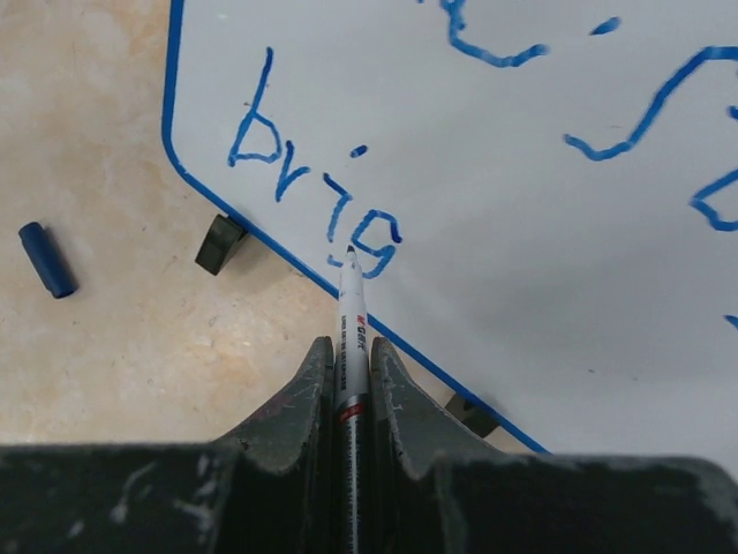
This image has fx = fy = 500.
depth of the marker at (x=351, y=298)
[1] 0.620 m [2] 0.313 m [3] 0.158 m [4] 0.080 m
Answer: [3] 0.158 m
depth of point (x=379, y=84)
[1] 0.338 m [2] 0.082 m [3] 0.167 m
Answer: [3] 0.167 m
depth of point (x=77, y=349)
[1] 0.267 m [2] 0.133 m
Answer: [1] 0.267 m
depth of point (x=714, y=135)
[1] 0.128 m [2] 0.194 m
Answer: [1] 0.128 m
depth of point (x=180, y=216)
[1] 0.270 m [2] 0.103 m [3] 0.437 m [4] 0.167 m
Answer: [1] 0.270 m
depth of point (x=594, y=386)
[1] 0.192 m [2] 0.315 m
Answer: [1] 0.192 m
